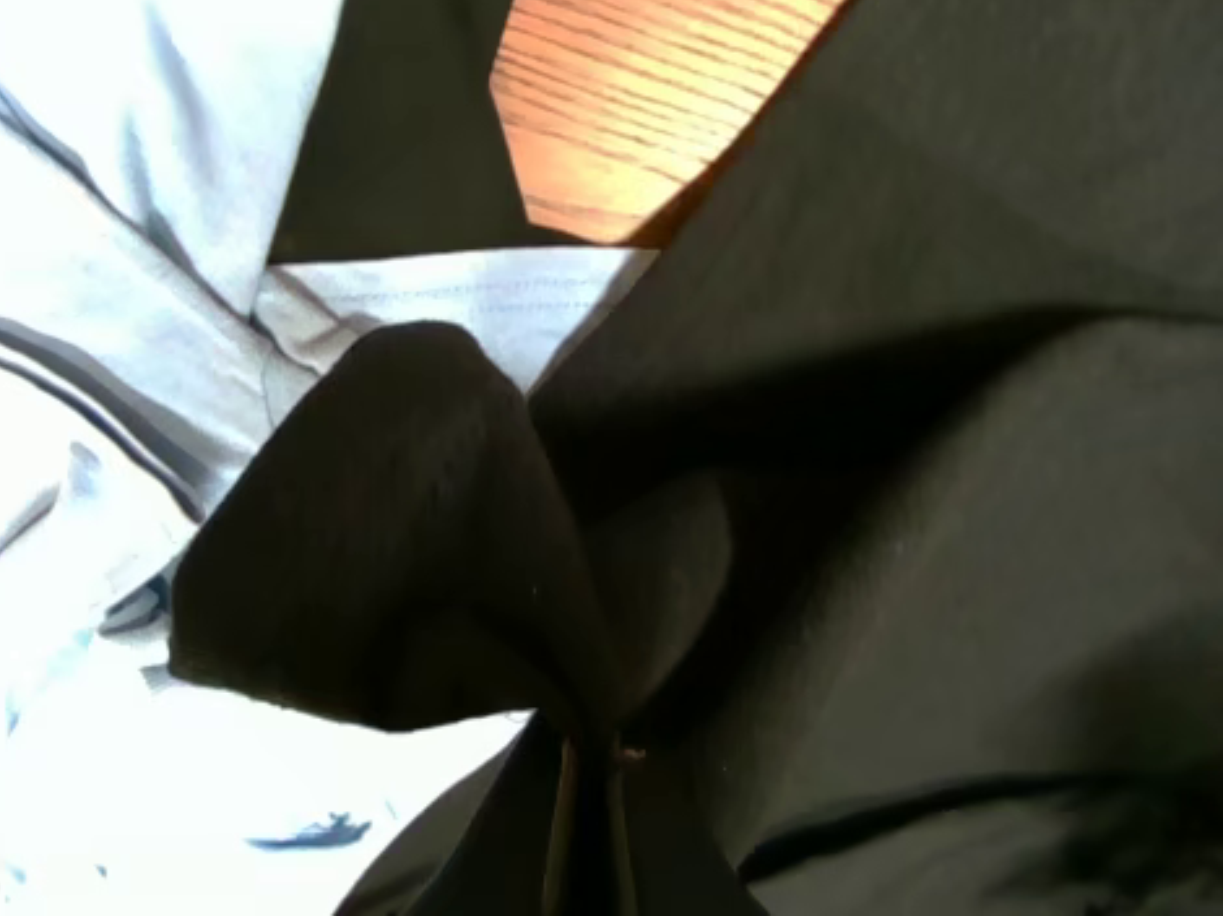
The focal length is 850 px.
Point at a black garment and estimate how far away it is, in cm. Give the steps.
Pixel: (938, 513)
Opposite edges: (797, 76), (797, 821)
Size in pixels = 821 − 76 = 745 px
Actual size ≈ 24.3 cm
Depth = focal length × actual size / size in pixels = 850 × 24.3 / 745 = 27.7 cm
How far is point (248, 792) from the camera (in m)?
0.258
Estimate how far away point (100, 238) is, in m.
0.206
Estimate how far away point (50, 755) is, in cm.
24.1
